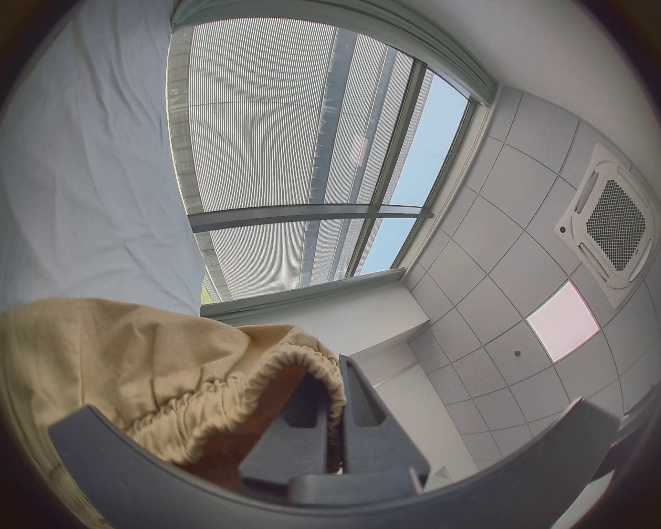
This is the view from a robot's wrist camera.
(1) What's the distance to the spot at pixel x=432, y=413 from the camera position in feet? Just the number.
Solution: 6.8
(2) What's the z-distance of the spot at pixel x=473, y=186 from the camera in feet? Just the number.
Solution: 5.0
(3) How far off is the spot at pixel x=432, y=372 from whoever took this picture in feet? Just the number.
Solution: 7.8
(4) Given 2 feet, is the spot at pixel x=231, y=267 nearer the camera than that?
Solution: nope
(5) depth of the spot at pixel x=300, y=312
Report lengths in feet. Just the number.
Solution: 6.6
